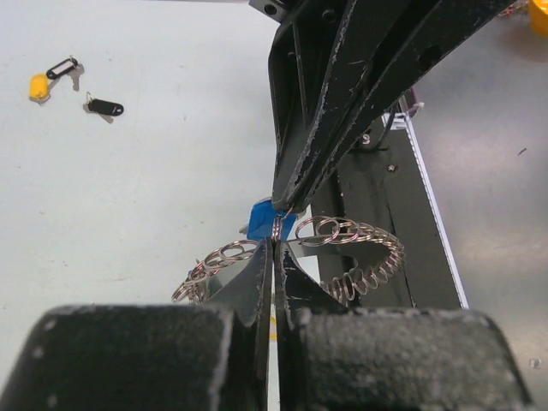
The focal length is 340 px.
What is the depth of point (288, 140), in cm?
15.6
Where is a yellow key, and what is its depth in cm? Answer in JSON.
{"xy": [39, 86], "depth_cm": 47.6}
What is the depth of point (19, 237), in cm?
38.5
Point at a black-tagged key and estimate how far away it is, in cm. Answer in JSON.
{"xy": [105, 106], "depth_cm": 47.4}
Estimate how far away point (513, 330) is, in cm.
38.1
